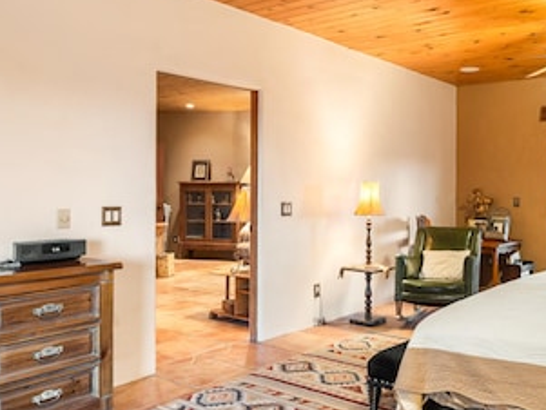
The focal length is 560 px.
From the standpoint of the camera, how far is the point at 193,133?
33.9 ft

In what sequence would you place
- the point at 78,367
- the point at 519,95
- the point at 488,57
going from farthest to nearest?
the point at 519,95 → the point at 488,57 → the point at 78,367

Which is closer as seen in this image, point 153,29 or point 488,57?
point 153,29

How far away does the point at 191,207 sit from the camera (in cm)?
1013

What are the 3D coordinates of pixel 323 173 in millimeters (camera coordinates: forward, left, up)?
(5106, -484, 294)

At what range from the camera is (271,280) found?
469 centimetres

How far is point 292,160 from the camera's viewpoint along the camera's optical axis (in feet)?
15.8

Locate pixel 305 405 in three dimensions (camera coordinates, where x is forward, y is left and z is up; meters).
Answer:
(3.25, -0.20, -1.14)

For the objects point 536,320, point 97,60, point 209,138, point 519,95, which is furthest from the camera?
point 209,138

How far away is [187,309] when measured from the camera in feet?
20.1

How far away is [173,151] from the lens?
10.6 metres

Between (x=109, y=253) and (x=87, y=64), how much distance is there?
1145mm

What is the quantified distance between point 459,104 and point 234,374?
461cm

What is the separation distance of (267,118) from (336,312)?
6.54 ft

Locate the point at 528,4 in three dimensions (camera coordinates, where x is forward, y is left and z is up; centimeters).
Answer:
(361, -180, 142)

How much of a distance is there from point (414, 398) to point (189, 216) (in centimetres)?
815

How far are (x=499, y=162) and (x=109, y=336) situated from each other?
4.98 m

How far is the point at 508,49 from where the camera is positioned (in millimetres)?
4852

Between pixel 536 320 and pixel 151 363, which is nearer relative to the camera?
pixel 536 320

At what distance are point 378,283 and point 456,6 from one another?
307 centimetres

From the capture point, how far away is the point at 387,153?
580 centimetres

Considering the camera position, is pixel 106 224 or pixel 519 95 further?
pixel 519 95

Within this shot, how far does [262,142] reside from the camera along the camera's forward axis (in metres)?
4.57
